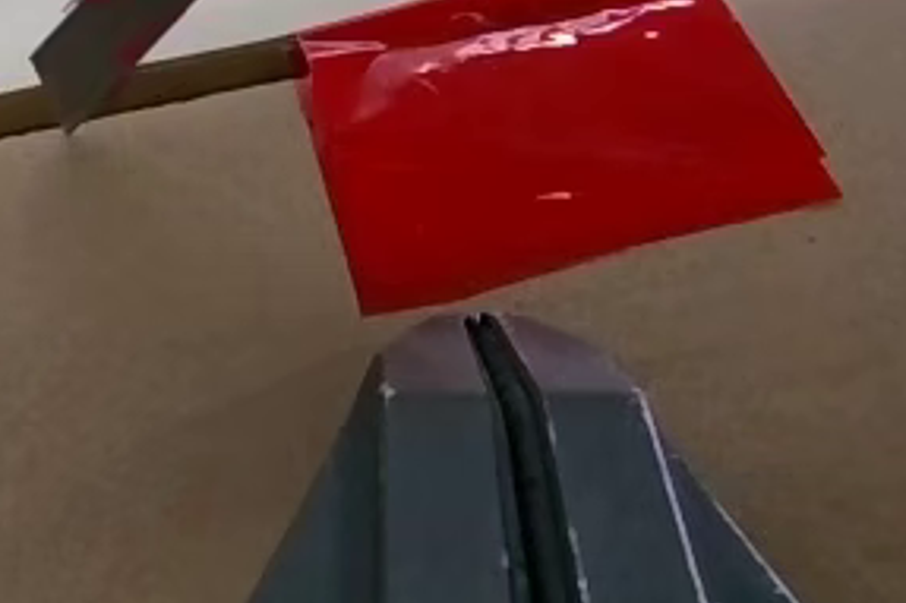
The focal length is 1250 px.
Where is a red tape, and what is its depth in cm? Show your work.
Position in the image: (531, 124)
Endpoints: (328, 180), (763, 61)
Apparent span = √((763 - 328)² + (180 - 61)²) = 451 px
Physical span ≈ 4.6 cm
Distance from the camera = focal length × physical span / apparent span = 1250 × 4.6 / 451 = 12.7 cm
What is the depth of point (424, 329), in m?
0.101
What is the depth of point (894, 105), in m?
0.122
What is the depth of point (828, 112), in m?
0.122
